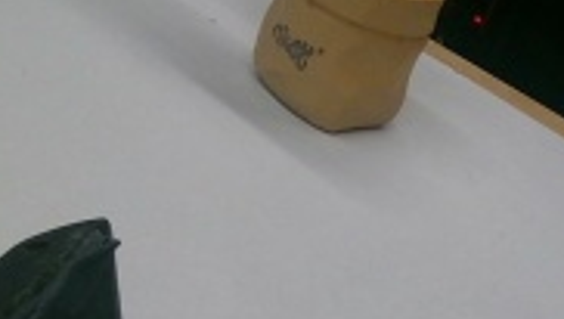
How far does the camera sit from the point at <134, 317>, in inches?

8.1 inches

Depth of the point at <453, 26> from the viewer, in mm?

1902 millimeters

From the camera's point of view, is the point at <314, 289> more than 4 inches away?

yes

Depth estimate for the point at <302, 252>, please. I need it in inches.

9.9 inches

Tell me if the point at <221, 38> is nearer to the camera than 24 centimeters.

no

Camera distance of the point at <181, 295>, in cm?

21.8 centimeters

